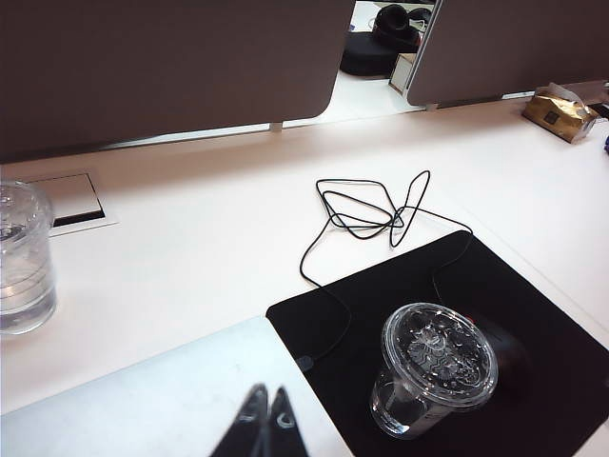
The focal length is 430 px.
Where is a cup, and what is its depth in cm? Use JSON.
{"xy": [439, 371], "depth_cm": 34.3}
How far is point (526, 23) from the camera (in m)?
0.916
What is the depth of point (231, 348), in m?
0.422
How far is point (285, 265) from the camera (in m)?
0.545
